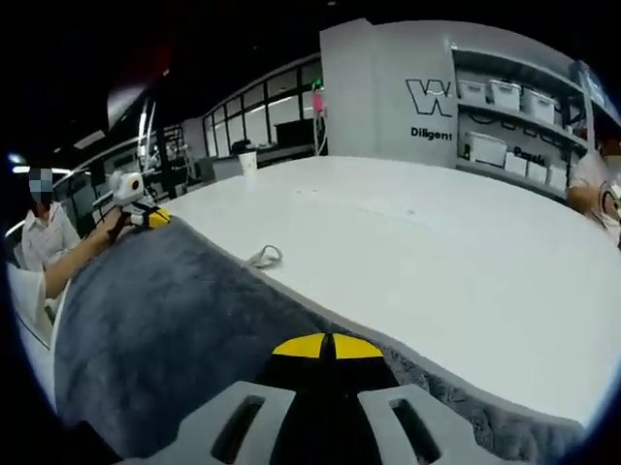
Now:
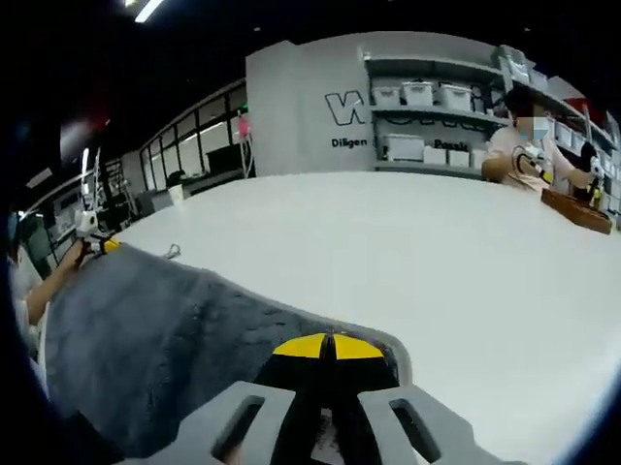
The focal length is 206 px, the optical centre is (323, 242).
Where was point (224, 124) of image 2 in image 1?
[295, 98]
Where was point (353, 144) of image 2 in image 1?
[433, 137]
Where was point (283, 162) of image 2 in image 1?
[359, 143]
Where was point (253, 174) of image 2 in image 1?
[326, 153]
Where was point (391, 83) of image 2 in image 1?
[475, 79]
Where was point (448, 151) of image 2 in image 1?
[528, 162]
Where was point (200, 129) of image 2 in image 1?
[268, 101]
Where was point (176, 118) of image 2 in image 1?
[242, 89]
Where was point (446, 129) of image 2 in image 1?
[526, 137]
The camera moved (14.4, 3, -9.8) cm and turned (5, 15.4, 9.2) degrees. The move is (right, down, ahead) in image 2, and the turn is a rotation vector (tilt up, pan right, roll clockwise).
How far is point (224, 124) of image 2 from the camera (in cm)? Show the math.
In image 1: (295, 98)
Lens distortion: too large to triangulate
Depth by eye ≈ 330.1 cm
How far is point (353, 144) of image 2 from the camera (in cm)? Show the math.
In image 1: (433, 137)
Lens distortion: too large to triangulate
Depth by eye ≈ 237.5 cm
